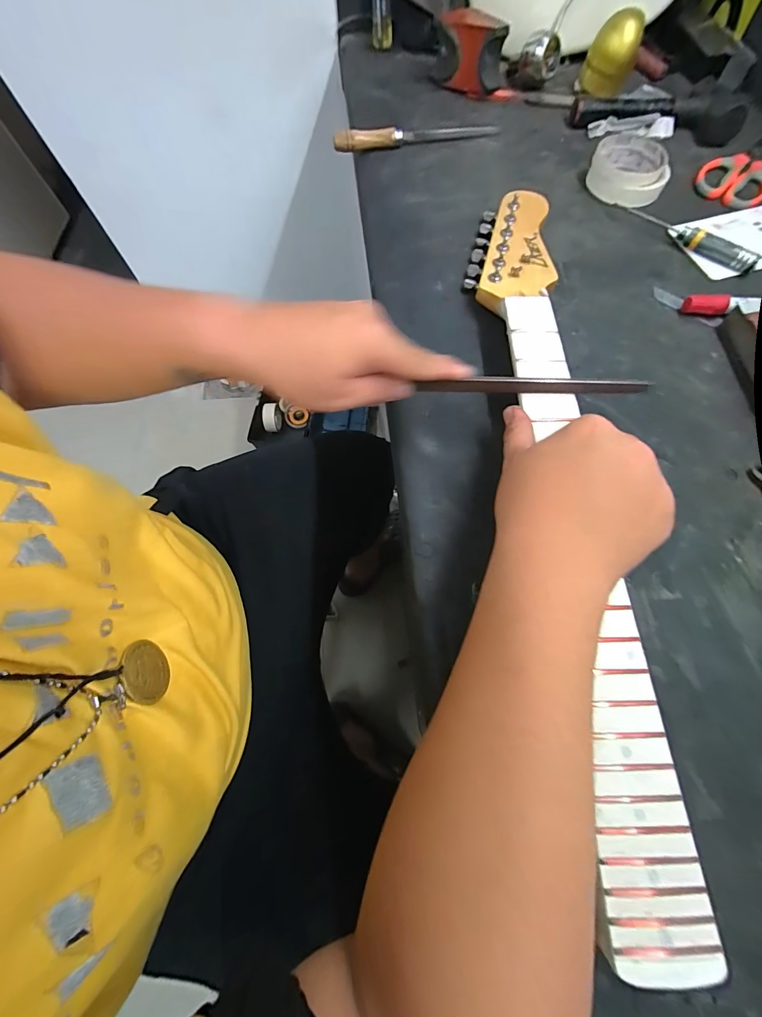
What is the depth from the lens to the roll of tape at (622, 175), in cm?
44.5
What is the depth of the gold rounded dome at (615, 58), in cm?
50.1
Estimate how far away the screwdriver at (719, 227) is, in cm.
40.7
